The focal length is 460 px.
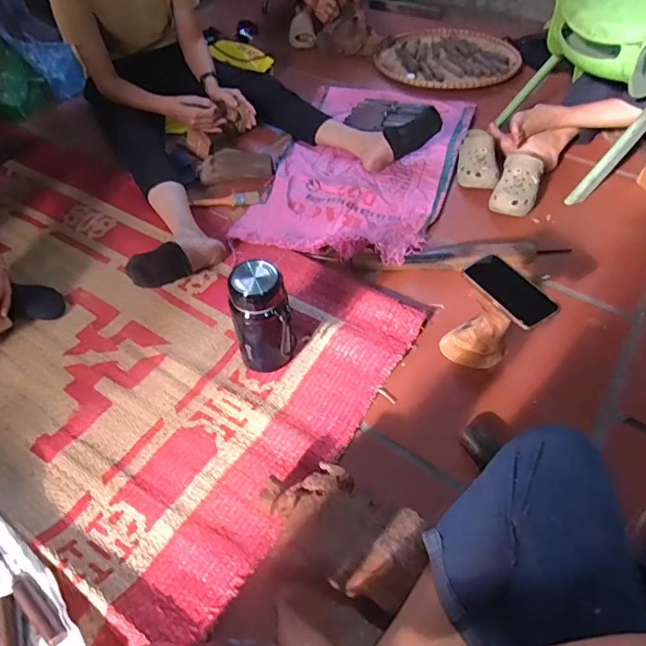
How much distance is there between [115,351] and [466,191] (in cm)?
89.6

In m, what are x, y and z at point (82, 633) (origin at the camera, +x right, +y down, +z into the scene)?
(-0.318, 0.410, 0.612)

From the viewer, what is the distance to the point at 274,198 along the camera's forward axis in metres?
1.16

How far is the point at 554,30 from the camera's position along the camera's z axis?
109.1 cm

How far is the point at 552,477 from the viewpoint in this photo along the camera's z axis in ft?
1.55

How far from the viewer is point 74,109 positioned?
1474 mm

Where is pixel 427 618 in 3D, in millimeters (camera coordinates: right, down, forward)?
(112, 316, 496)

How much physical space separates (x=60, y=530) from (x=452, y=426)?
632mm

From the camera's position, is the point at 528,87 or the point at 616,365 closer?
the point at 616,365

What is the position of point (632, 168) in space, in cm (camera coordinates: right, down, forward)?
(82.5, -41.1, 123.5)

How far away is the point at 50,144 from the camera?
1376 mm

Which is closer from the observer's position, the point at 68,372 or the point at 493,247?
the point at 68,372

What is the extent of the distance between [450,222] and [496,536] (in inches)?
35.70

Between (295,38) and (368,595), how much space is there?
5.925 ft

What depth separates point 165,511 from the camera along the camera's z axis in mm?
707

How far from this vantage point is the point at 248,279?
0.73 metres

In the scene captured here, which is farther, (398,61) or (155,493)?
(398,61)

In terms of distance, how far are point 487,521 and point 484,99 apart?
1.41 meters

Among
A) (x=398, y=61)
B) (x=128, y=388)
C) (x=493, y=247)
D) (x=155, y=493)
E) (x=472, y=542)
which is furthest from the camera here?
(x=398, y=61)

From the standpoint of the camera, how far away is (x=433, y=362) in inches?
34.17

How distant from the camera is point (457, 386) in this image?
828 mm

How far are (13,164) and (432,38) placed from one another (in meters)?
1.47

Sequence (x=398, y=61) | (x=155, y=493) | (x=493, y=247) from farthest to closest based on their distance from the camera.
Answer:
(x=398, y=61), (x=493, y=247), (x=155, y=493)
